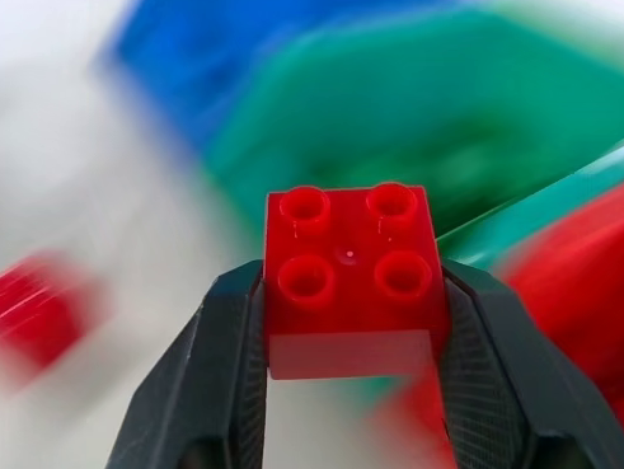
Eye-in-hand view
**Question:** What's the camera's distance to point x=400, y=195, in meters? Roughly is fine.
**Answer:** Approx. 0.10 m

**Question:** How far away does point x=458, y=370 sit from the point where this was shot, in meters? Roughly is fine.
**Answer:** Approx. 0.08 m

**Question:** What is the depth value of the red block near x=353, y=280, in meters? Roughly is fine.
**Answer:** Approx. 0.09 m

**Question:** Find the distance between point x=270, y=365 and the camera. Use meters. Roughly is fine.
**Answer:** Approx. 0.09 m

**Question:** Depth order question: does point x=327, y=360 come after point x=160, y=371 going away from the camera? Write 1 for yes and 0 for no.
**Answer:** 1

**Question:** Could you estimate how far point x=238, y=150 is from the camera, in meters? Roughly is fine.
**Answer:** Approx. 0.20 m

